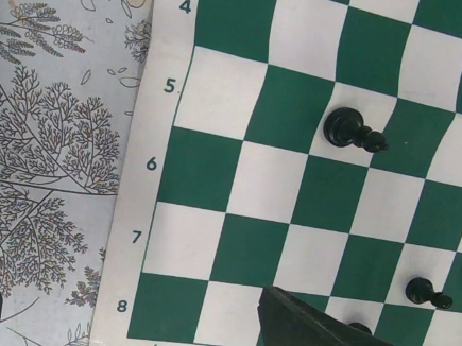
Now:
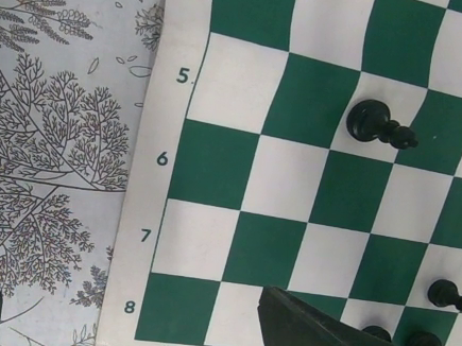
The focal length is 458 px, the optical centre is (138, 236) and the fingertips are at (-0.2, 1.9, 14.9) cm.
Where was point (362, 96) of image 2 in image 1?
[337, 104]
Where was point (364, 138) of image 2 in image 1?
[340, 143]
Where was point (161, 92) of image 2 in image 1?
[150, 102]
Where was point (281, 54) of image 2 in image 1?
[261, 66]
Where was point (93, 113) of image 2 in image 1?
[86, 121]
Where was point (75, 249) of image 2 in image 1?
[70, 251]
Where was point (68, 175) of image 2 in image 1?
[62, 180]
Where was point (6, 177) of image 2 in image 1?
[4, 182]
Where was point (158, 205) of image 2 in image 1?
[148, 208]
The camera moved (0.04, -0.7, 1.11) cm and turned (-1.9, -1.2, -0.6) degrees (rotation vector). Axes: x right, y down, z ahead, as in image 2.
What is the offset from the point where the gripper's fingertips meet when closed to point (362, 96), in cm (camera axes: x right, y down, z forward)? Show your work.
Match in image 1: (337, 104)
Lens distortion: small
With the camera's turn undone = (337, 104) rotated by (1.9, 1.2, 0.6) degrees = (352, 88)
Shift in x = 352 - 362 = -10 px
Pixels from centre = 352 - 138 = 214 px
Depth = (focal length * move right - pixels from centre * move ahead) / shift = (458 * 0.04 - 214 * 1.11) / (-10) = (18.32 - 237.54) / (-10) = -219.22 / (-10) = 21.9 cm
Right of the camera ≈ 10.9 cm
Down from the camera ≈ -6.8 cm
From the fingertips = (right, down, depth) - fingertips = (10.9, -6.8, 21.9) - (-0.2, 1.9, 14.9) = (11.1, -8.7, 7.0) cm
If I closed now, would that point be between the fingertips? no
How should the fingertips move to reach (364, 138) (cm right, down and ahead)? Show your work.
Match in image 1: (340, 143)
Lens distortion: small
With the camera's turn undone = (340, 143) rotated by (1.9, 1.2, 0.6) degrees = (354, 128)
Shift in x = 354 - 364 = -10 px
Pixels from centre = 354 - 138 = 216 px
Depth = (focal length * move right - pixels from centre * move ahead) / shift = (458 * 0.04 - 216 * 1.11) / (-10) = (18.32 - 239.76) / (-10) = -221.44 / (-10) = 22.1 cm
Right of the camera ≈ 11.1 cm
Down from the camera ≈ -4.8 cm
From the fingertips = (right, down, depth) - fingertips = (11.1, -4.8, 22.1) - (-0.2, 1.9, 14.9) = (11.3, -6.7, 7.2) cm
If I closed now, would that point be between the fingertips? no
